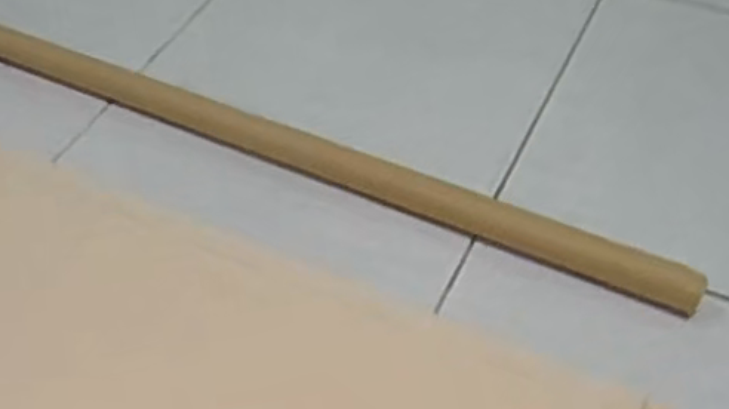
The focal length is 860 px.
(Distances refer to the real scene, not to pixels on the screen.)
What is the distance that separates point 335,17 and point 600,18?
0.932ft

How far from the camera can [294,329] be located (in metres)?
0.68

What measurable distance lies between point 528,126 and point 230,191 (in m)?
0.31

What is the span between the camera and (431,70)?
0.96 metres

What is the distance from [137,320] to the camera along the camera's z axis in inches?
25.76

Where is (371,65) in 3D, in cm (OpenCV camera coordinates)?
(0.4, -15.1, 97.6)

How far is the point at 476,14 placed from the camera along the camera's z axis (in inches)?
40.41

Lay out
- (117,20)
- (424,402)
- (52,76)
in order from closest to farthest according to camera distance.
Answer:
1. (424,402)
2. (52,76)
3. (117,20)

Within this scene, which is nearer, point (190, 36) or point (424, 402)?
point (424, 402)

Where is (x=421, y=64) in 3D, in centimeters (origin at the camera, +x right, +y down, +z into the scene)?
(5.8, -15.0, 97.0)

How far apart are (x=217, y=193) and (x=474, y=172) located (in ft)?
0.82

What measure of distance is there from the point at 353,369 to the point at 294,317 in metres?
0.07

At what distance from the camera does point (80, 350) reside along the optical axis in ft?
2.07

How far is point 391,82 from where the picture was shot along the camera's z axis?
0.95m

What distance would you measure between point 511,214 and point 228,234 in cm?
24.1

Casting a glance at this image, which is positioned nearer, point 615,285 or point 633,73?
point 615,285

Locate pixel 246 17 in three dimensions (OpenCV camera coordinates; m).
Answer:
(-0.138, -0.215, 1.004)

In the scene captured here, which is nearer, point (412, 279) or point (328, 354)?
point (328, 354)

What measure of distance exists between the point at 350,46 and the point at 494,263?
1.161 feet

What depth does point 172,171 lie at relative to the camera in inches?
30.63

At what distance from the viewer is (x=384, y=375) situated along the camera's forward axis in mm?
645

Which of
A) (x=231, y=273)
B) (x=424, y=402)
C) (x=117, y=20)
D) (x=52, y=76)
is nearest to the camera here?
(x=424, y=402)

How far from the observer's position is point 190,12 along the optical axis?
3.267 ft
